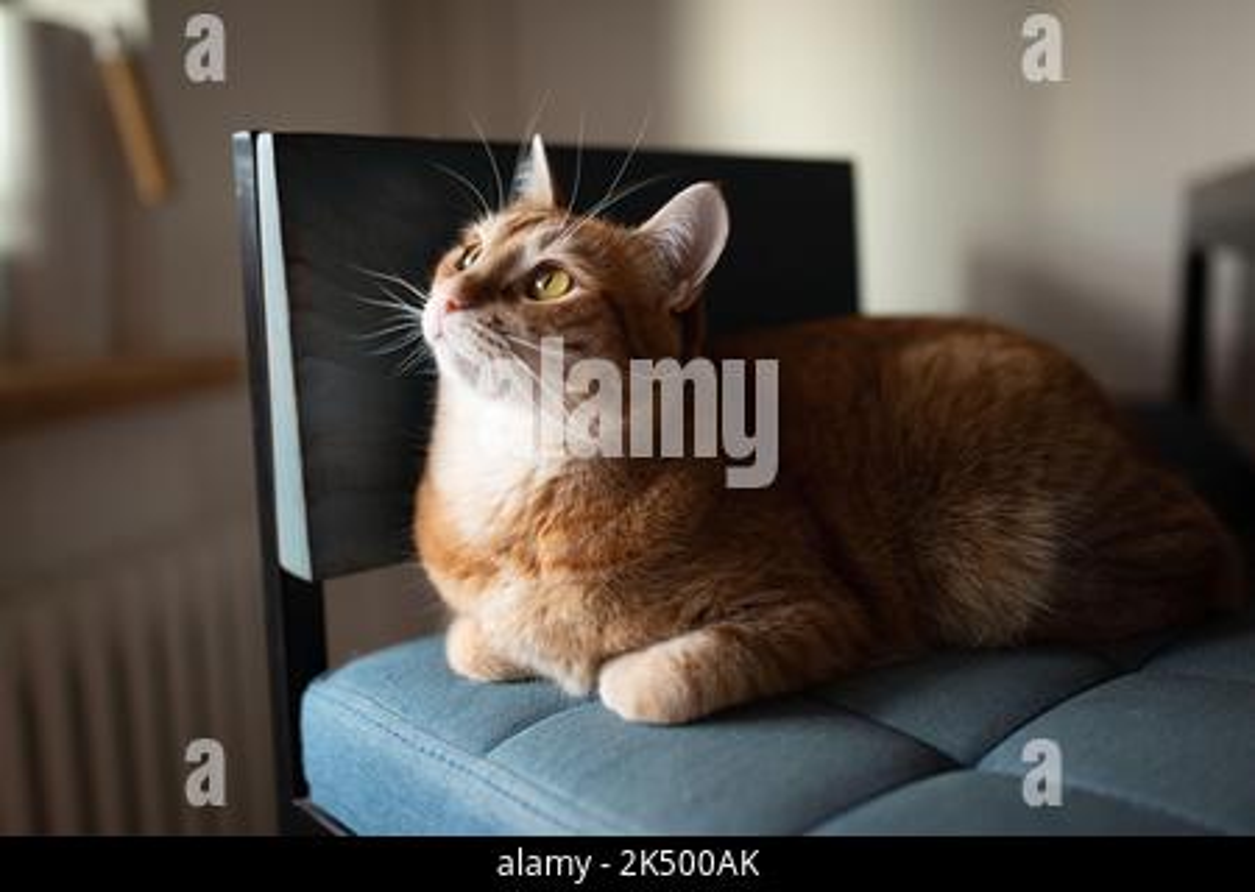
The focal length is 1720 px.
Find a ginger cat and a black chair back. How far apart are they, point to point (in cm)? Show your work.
Ginger cat: at (801, 553), depth: about 79.8 cm
Black chair back: at (394, 241), depth: about 83.0 cm
Difference in the image plane: about 24.4 cm
Depth difference = 83.0 - 79.8 = 3.2 cm
Total distance = sqrt(difference in the image plane^2 + depth difference^2) = sqrt(24.4^2 + 3.2^2) = 24.6 cm
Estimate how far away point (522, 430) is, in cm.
78.3
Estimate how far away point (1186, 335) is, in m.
1.16
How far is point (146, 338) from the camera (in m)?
1.10
